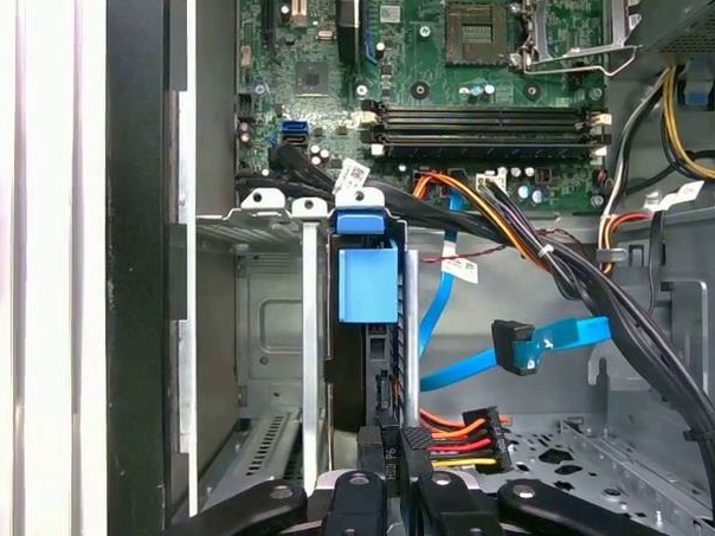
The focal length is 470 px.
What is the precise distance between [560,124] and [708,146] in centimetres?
11.5

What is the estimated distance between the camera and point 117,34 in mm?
152

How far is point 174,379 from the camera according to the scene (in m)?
0.16

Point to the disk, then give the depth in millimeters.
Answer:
(365, 375), 174 millimeters

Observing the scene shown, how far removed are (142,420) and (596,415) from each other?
30.1 cm

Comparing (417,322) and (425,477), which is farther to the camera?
(417,322)

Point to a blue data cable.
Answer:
[525, 346]

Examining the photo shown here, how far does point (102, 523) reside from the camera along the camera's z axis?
1.074 feet

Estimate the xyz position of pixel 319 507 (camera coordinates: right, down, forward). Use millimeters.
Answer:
(-9, 55, 107)

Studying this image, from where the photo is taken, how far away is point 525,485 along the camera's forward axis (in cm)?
10.9

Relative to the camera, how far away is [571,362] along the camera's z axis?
1.081 feet

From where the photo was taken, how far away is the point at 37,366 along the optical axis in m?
0.33

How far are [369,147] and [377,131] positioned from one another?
1.4cm

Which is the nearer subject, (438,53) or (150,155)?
(150,155)

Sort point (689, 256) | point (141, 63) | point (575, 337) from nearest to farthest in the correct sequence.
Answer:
point (141, 63) → point (575, 337) → point (689, 256)

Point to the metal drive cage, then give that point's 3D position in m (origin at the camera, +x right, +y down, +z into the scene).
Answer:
[310,334], at (-0.017, 0.024, 0.172)

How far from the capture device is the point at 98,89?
0.33 metres

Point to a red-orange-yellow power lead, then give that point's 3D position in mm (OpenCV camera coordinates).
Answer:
(461,433), at (39, 63, 178)

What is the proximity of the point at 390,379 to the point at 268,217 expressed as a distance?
78 mm

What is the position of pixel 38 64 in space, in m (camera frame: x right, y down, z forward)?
(-0.225, -0.144, 0.330)

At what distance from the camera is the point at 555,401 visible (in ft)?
1.08
